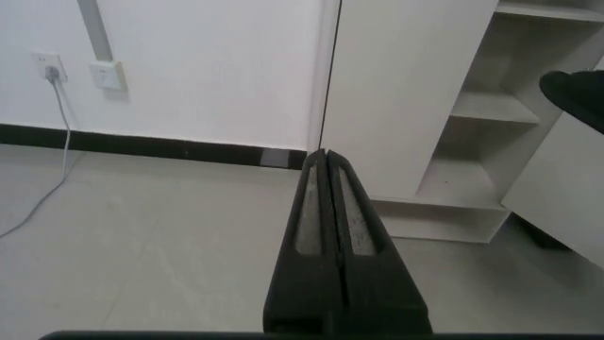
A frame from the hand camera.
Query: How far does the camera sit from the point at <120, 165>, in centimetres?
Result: 68
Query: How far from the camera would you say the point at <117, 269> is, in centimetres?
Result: 50
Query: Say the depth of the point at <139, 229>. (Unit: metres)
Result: 0.56
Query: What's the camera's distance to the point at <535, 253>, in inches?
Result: 25
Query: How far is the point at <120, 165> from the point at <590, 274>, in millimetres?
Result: 996
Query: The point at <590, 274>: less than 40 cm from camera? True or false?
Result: False
